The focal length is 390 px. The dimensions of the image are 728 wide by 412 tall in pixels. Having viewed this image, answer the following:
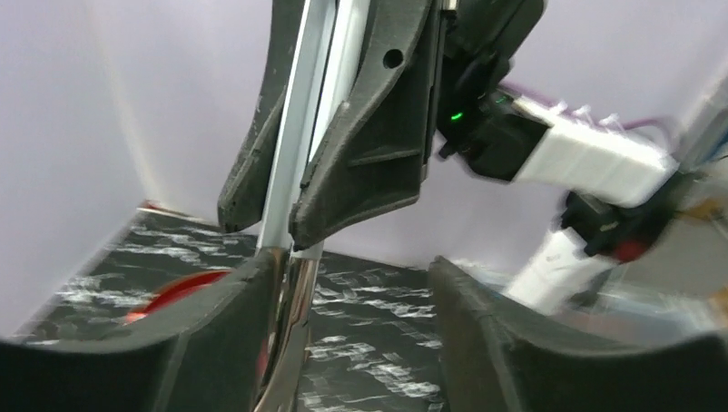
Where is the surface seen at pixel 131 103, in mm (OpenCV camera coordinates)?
(-466, -206, 773)

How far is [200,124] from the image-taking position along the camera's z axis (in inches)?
30.46

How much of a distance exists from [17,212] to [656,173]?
885 millimetres

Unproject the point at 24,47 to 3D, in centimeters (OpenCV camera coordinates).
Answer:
(-52.4, -24.5, 59.4)

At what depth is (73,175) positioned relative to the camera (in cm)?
72.4

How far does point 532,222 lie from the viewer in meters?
0.788

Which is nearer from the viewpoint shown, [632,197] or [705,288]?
[632,197]

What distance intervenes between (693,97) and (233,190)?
0.719 m

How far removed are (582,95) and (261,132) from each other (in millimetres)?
618

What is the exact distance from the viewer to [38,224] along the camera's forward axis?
26.16 inches

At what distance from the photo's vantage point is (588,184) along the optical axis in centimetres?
36.8

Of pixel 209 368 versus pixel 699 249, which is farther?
pixel 699 249

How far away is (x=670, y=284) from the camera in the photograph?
80.29 inches

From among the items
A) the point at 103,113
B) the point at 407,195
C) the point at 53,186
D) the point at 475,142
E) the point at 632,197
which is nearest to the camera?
the point at 407,195

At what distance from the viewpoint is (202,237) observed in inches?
33.75

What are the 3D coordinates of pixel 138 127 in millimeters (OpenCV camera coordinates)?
(-473, -164, 810)

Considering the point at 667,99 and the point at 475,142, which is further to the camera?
the point at 667,99

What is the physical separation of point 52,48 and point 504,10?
0.734 meters

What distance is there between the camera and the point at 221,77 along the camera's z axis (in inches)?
27.71

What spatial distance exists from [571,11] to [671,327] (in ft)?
2.266

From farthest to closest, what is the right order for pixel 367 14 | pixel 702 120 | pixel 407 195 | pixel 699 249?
1. pixel 699 249
2. pixel 702 120
3. pixel 407 195
4. pixel 367 14

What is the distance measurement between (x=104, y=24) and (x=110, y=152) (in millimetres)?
252

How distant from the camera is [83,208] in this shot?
755 millimetres
